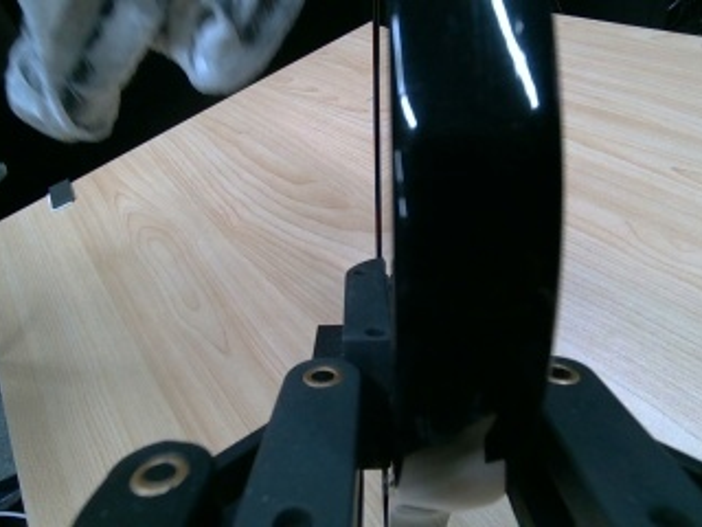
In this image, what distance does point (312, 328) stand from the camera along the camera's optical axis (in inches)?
11.24

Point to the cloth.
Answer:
[123,42]

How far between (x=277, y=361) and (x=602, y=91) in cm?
33.7

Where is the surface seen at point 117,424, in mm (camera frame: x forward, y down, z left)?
(271, 90, 131)

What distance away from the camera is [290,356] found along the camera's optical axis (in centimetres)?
27.5

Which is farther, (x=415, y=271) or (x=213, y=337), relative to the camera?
(x=213, y=337)

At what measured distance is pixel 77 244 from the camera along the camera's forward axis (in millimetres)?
407

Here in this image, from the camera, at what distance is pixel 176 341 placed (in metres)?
0.30

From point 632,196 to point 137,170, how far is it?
431 millimetres

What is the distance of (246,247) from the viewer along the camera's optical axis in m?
0.35

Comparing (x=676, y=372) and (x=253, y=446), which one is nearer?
(x=253, y=446)

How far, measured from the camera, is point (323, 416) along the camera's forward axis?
0.07 meters

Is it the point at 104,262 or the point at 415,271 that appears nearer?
the point at 415,271

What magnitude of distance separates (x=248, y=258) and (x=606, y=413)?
30.1 centimetres

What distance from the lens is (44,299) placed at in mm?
366

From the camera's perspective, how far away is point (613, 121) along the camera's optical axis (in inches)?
13.92

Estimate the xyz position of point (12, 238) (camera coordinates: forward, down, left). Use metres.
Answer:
(0.439, -0.023, 0.305)

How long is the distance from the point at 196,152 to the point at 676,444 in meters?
0.44
